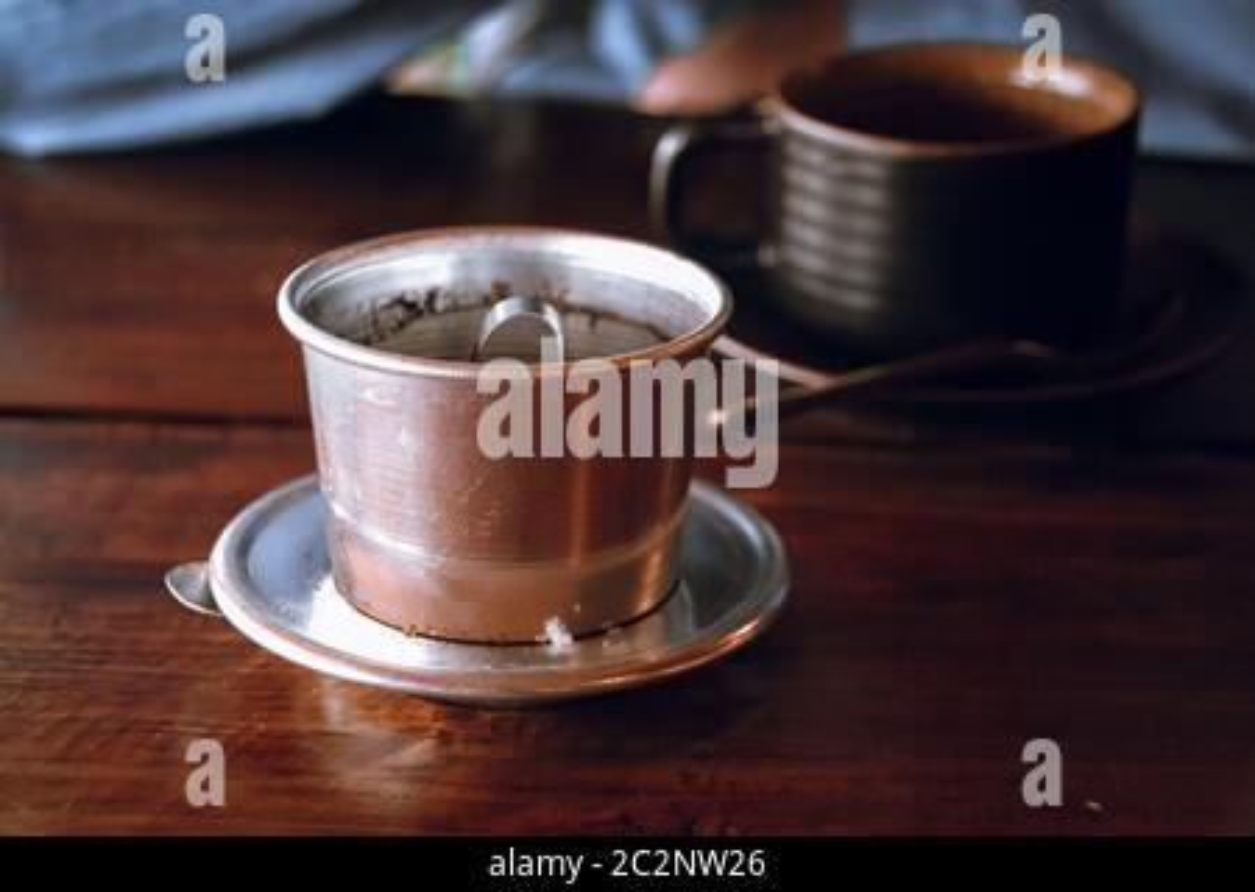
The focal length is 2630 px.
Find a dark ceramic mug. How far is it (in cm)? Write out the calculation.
Location: (930, 196)
Edges: (651, 190), (1125, 196)
Size in pixels = √((1125 − 651)² + (196 − 190)²) = 474 px
True size ≈ 9.6 cm
Distance = focal length × true size ÷ size in pixels = 2630 × 9.6 ÷ 474 = 53.3 cm
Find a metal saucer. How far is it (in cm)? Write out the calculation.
Location: (486, 673)
Edges: (174, 595), (776, 611)
Size in pixels = √((776 − 174)² + (611 − 595)²) = 602 px
True size ≈ 10.0 cm
Distance = focal length × true size ÷ size in pixels = 2630 × 10.0 ÷ 602 = 43.7 cm
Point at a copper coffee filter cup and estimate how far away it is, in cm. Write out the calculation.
Location: (430, 408)
Edges: (447, 229), (531, 636)
Size in pixels = √((531 − 447)² + (636 − 229)²) = 416 px
True size ≈ 6.7 cm
Distance = focal length × true size ÷ size in pixels = 2630 × 6.7 ÷ 416 = 42.4 cm
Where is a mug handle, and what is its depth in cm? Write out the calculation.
Location: (679, 182)
Edges: (698, 257), (701, 121)
Size in pixels = √((701 − 698)² + (257 − 121)²) = 136 px
True size ≈ 3.1 cm
Distance = focal length × true size ÷ size in pixels = 2630 × 3.1 ÷ 136 = 59.9 cm
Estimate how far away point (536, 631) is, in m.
0.43
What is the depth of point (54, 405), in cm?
53.5
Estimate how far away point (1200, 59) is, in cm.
77.9
